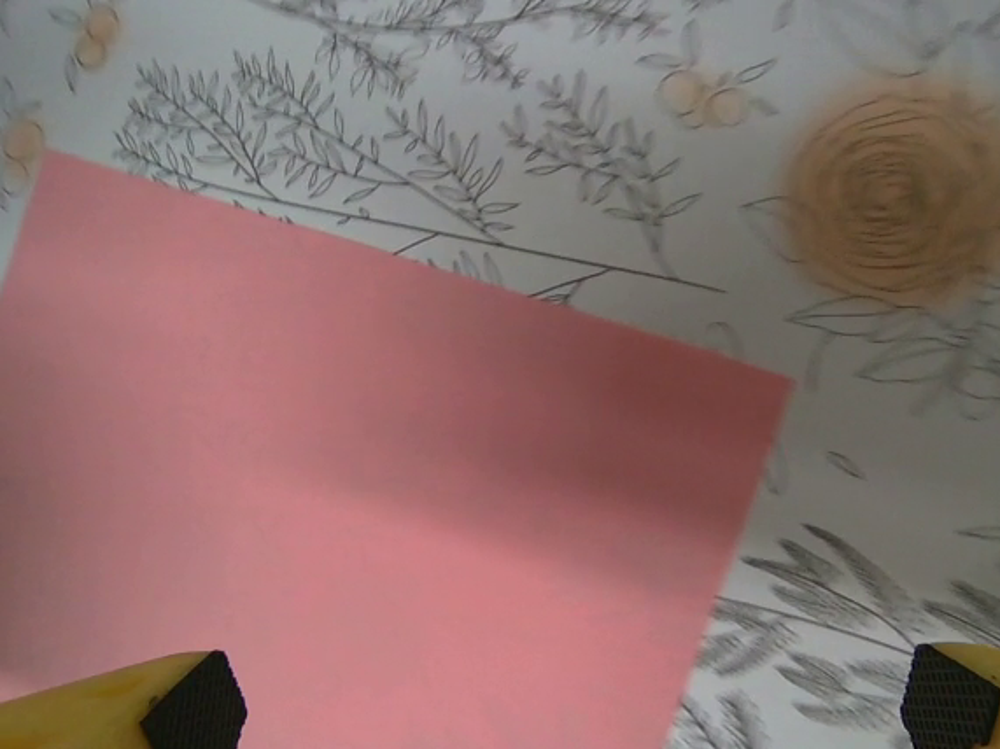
Operator: sideways offset the pink paper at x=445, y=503 vs gripper
Robot: 27 millimetres left
Operator: How much reach is still needed along the approach axis to get level with the pink paper?
Robot: 59 millimetres
